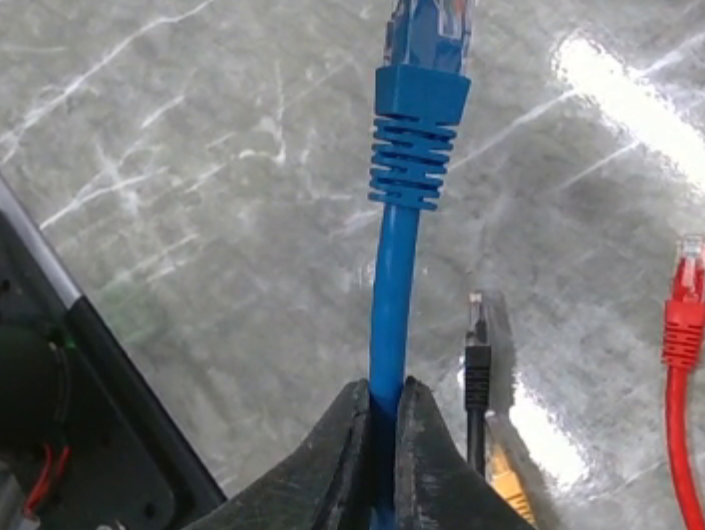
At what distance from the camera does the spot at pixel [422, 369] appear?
0.299 m
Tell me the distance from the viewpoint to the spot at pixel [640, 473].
0.255 m
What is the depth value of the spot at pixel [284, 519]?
0.083 m
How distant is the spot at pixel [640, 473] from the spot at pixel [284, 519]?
0.205 m
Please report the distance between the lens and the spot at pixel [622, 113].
0.275 m
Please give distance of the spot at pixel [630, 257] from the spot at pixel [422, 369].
0.088 m
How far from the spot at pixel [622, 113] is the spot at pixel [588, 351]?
0.085 m
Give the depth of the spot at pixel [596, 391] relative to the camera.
0.266 m
